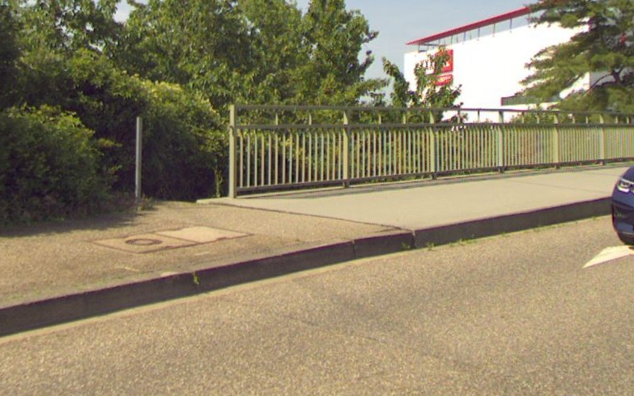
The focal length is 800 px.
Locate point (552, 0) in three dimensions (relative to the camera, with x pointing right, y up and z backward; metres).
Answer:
(12.90, 10.68, -47.02)

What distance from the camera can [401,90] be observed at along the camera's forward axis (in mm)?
18028

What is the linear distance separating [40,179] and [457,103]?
11.3 metres

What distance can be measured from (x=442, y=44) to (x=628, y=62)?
30.9 m

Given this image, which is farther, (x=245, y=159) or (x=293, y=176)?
(x=293, y=176)

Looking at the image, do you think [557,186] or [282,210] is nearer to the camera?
[282,210]

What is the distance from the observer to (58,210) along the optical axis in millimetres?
8548

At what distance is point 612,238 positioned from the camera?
9.56 meters

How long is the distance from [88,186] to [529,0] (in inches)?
1670

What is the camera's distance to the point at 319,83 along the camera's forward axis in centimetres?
2158

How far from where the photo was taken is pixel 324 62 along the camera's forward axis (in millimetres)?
21947

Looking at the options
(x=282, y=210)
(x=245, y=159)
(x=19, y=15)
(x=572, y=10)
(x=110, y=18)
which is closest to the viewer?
(x=282, y=210)

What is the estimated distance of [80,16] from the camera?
14.6 meters

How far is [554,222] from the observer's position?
35.6 ft

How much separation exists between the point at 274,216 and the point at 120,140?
3.46 m

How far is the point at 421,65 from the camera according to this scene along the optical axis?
18.1 meters

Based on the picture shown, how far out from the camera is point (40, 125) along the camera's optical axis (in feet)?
28.4

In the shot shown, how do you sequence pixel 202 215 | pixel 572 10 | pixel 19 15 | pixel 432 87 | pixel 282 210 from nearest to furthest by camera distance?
pixel 202 215, pixel 282 210, pixel 19 15, pixel 432 87, pixel 572 10

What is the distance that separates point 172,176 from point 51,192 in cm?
364

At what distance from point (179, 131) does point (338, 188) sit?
2484 mm

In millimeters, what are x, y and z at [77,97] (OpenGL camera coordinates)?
(-3269, 1285, -10632)

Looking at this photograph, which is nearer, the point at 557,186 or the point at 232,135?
the point at 232,135

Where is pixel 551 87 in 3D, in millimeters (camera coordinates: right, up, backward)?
(12939, 6179, -48290)
